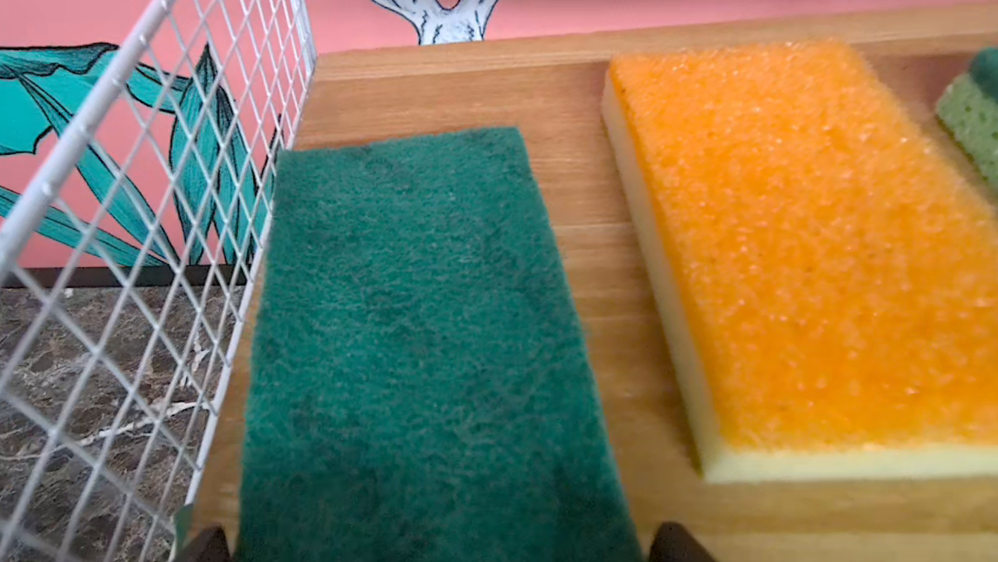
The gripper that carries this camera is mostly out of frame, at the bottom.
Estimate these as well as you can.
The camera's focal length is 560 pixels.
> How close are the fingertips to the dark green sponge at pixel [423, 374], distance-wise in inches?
1.2 inches
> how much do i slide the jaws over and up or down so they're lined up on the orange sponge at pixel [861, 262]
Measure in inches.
Right 3.6 inches, up 1.2 inches
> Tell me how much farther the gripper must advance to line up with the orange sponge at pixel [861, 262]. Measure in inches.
1.6 inches
